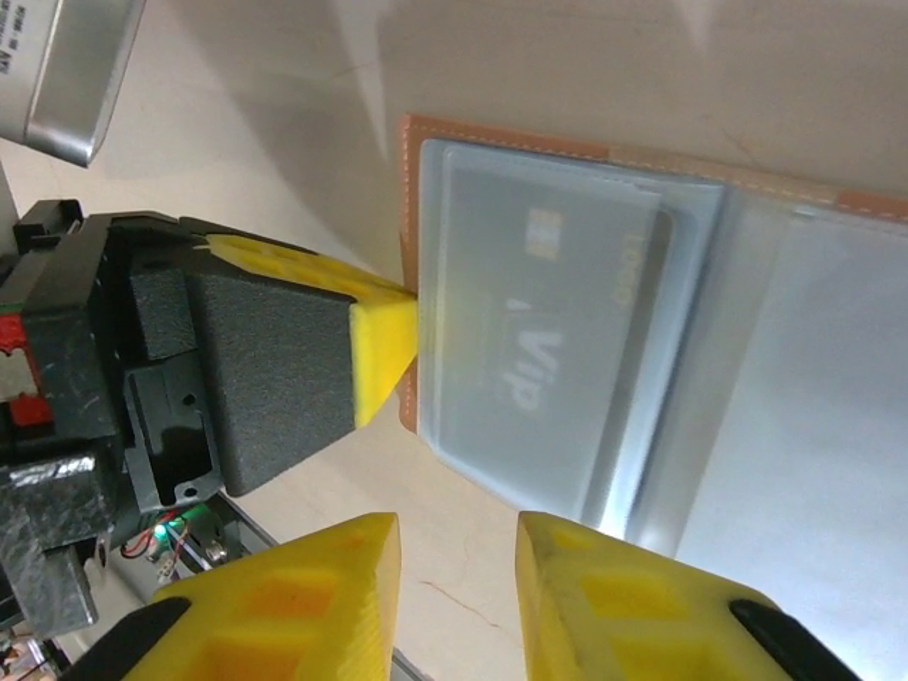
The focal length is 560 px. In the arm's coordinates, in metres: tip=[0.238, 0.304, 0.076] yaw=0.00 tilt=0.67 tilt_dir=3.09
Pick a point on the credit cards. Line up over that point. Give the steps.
Credit cards: pixel (546, 334)
Going straight down, the gripper lands at: (598, 409)
Offset right in the image ≈ -0.015 m
Offset up in the image ≈ 0.015 m
Image right, in the arm's axes = (cos(yaw), sin(yaw)) = (cos(0.00), sin(0.00)) = (1.000, 0.000)
Image up, in the arm's axes = (-sin(yaw), cos(yaw)) = (0.000, 1.000)
Move = offset right × image right + offset up × image up = -0.015 × (1.000, 0.000) + 0.015 × (0.000, 1.000) = (-0.015, 0.015) m
Target = tip + move = (0.238, 0.304) + (-0.015, 0.015) = (0.223, 0.319) m
Distance to move = √((-0.015)² + 0.015²) = 0.021 m
Lined up to begin with (within 0.02 m)? 0.021 ≥ 0.02, so no
